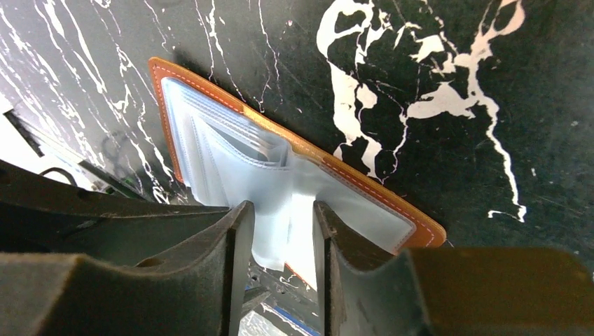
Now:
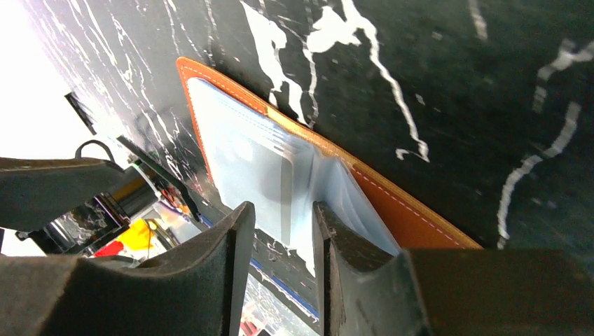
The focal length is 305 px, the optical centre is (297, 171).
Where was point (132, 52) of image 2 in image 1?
[137, 85]
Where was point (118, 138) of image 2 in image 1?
[79, 164]
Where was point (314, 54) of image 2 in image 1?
[410, 118]
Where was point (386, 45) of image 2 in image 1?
[506, 122]
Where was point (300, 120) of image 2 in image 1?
[370, 173]
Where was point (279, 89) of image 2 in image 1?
[350, 143]
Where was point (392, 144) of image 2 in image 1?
[485, 205]
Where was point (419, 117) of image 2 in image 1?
[526, 186]
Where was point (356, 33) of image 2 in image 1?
[472, 108]
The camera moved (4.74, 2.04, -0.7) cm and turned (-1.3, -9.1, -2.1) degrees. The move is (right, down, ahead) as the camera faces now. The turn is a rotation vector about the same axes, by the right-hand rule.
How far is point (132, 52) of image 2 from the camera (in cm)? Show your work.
In image 1: (137, 85)
Lens distortion: small
With the camera's turn undone = (137, 85) rotated by (1.3, 9.1, 2.1) degrees = (197, 79)
Shift in x = 197 - 132 = 65 px
Pixels from centre = 197 - 297 = -100 px
Depth = (focal length * move right - pixels from centre * move ahead) / shift = (305 * 4.74 - (-100) * (-0.7)) / 65 = (1445.7 - 70) / 65 = 1375.7 / 65 = 21.2 cm
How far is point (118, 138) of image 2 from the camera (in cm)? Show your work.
In image 1: (79, 164)
Lens distortion: small
With the camera's turn undone = (79, 164) rotated by (1.3, 9.1, 2.1) degrees = (146, 152)
Shift in x = 146 - 118 = 28 px
Pixels from centre = 146 - 297 = -151 px
Depth = (focal length * move right - pixels from centre * move ahead) / shift = (305 * 4.74 - (-151) * (-0.7)) / 28 = (1445.7 - 105.7) / 28 = 1340 / 28 = 47.9 cm
